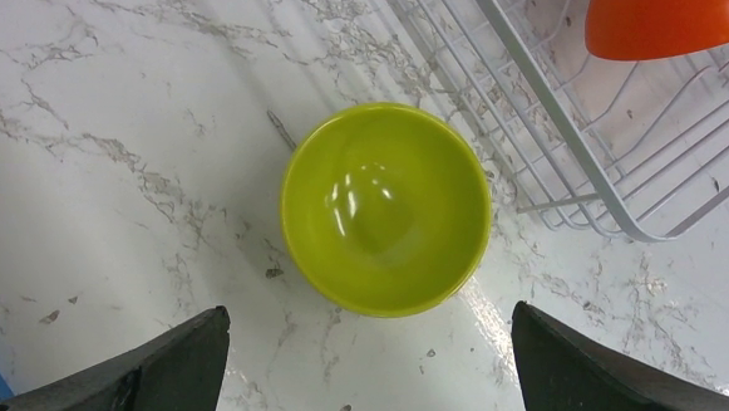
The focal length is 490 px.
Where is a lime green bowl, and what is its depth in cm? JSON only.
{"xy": [385, 197], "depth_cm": 29.8}
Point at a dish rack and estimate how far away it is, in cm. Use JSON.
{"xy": [611, 147], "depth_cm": 34.2}
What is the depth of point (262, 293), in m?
0.30
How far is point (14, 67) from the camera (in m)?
0.28
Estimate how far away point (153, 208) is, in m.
0.29
